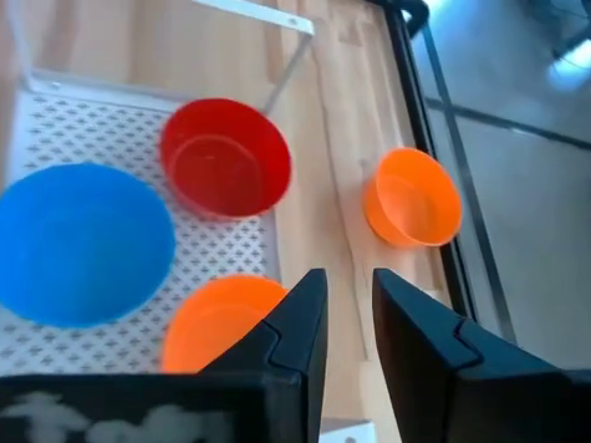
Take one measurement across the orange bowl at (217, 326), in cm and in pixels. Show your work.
Real size ≈ 9.7 cm
Opposite edges: (161, 367), (261, 276)
Size in the image = sqrt((261 - 161)^2 + (367 - 276)^2) = 135 px
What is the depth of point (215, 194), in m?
0.386
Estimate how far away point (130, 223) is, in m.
0.330
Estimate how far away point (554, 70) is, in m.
2.882
